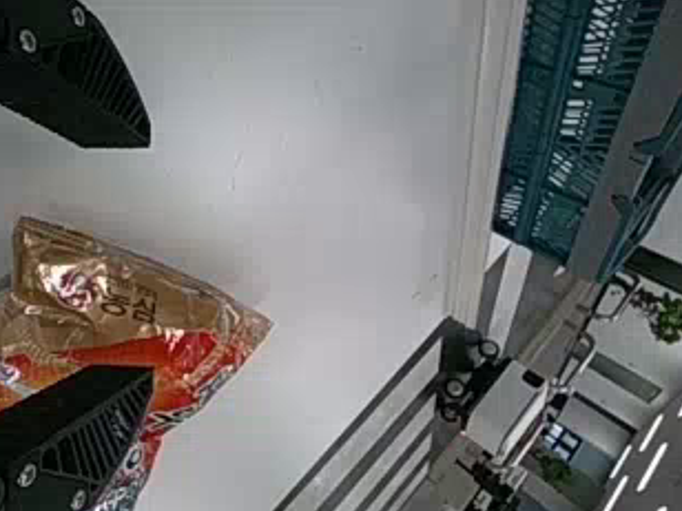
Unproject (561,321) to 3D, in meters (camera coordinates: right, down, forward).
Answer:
(3.138, 0.950, 6.979)

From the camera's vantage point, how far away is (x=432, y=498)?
663.9 cm

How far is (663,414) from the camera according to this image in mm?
11647

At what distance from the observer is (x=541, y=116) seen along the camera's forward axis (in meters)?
0.424

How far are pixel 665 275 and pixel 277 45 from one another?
37.354 ft

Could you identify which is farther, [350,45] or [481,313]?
[481,313]

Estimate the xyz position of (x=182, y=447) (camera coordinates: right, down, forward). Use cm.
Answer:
(-12.4, 15.1, 37.0)

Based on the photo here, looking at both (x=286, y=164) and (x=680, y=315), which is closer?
(x=286, y=164)

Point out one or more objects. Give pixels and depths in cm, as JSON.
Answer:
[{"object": "bag", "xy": [107, 306], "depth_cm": 20.6}]

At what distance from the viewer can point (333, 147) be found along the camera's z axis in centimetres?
33.0

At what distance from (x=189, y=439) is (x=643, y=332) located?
13127 mm

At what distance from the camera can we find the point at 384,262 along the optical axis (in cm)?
47.8

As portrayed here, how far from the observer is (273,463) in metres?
0.513

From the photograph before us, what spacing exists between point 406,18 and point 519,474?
31.915 feet

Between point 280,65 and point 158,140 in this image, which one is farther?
point 280,65

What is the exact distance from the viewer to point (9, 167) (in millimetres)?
184

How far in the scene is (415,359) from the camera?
3320 millimetres

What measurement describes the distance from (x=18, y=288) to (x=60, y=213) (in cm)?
3.9
